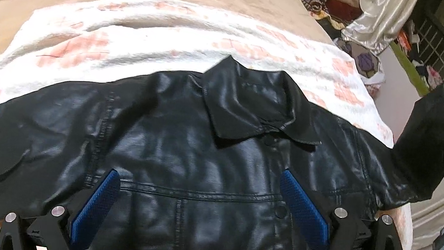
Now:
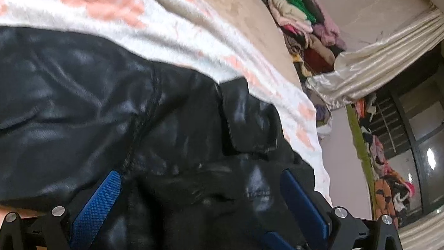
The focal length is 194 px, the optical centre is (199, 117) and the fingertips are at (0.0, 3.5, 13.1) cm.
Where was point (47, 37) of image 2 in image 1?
[27, 99]
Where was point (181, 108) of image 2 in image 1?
[149, 114]
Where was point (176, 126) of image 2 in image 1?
[143, 134]
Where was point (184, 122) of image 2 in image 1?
[154, 127]
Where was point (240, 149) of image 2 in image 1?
[235, 137]
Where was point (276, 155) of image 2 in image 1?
[300, 128]
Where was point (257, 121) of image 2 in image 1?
[267, 96]
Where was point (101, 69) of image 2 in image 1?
[64, 107]
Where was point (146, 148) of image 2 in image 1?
[110, 163]
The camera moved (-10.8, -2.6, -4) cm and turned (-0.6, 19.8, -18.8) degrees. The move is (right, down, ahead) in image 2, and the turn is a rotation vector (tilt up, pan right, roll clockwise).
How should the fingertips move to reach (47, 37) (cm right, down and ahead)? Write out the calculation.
Same point in image 1: (27, 99)
Lens distortion: too large to triangulate
Depth by eye ≈ 13.3 cm
Right of the camera ≈ -14.8 cm
Down from the camera ≈ -7.8 cm
From the fingertips = (right, down, depth) - fingertips = (-14.8, -7.8, 13.3) - (0.0, 3.5, 13.1) = (-14.8, -11.3, 0.2) cm
Would closing now pinch that exact spot? no
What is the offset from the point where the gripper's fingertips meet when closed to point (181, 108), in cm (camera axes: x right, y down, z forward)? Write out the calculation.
Same point in image 1: (149, 114)
Lens distortion: small
With the camera's turn undone = (149, 114) rotated by (0.6, -19.8, 18.8) degrees = (73, 80)
Disparity in x = 73 - 181 = -108 px
Pixels from centre = 73 - 199 = -126 px
Depth = (focal length × move right - pixels from centre × move ahead) / disparity = (194 × (-10.8) - (-126) × (-4)) / (-108) = (-2095.2 - 504) / (-108) = -2599.2 / (-108) = 24.1 cm
Right of the camera = (x - centre x) × depth / focal length = (181 - 199) × 24.1 / 194 = -2.2 cm
Down from the camera = (y - centre y) × depth / focal length = (108 - 117) × 24.1 / 194 = -1.1 cm
From the fingertips = (right, down, depth) - fingertips = (-2.2, -1.1, 24.1) - (0.0, 3.5, 13.1) = (-2.2, -4.6, 11.0) cm
Would closing now pinch that exact spot? no
